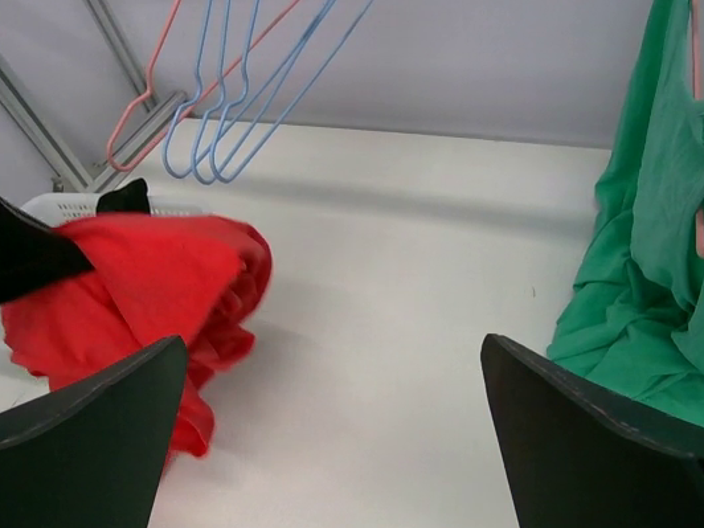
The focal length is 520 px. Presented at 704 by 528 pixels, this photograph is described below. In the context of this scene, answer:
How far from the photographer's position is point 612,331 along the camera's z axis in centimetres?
51.2

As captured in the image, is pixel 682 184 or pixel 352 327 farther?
pixel 352 327

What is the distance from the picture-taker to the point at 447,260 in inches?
27.17

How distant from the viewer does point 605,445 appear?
0.082 meters

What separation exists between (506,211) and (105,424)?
2.270 ft

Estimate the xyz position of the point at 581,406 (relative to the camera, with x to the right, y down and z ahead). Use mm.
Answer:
(41, 26, 92)

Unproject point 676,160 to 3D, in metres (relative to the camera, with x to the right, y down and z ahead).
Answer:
(0.214, -0.068, 0.346)

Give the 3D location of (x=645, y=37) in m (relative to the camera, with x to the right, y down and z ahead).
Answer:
(0.305, -0.235, 0.553)

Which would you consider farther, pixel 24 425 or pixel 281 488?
pixel 281 488

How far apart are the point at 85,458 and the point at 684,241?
1.213 feet

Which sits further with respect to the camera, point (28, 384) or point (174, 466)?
point (28, 384)

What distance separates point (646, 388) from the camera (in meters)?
0.475

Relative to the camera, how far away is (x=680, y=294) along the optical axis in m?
0.415

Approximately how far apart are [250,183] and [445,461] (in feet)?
1.874

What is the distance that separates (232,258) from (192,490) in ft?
1.047

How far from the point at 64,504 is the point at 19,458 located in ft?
0.055

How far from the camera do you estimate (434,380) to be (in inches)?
22.71

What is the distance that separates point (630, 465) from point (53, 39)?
110.2cm

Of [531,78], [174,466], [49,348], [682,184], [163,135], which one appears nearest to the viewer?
[682,184]

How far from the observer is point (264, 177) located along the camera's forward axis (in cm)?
89.4

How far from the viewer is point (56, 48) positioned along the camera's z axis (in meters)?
0.921

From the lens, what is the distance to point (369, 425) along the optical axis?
0.555 metres

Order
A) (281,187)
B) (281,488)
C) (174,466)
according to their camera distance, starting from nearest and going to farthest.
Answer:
(281,488), (174,466), (281,187)
